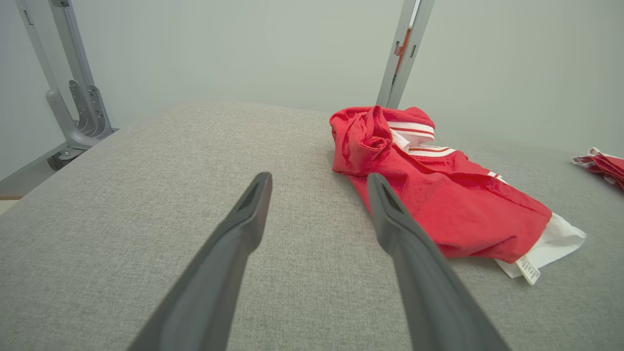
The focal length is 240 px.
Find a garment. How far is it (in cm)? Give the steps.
Location: (438, 195)
Edge pixels: (334, 114), (520, 257)
Apparent size = √((520 - 334)² + (257 - 114)²) = 235 px
True size ≈ 23.8 cm
Depth = focal length × true size / apparent size = 240 × 23.8 / 235 = 24.3 cm
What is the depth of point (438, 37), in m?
0.68
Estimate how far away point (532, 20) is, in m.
0.64
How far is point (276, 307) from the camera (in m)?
0.18
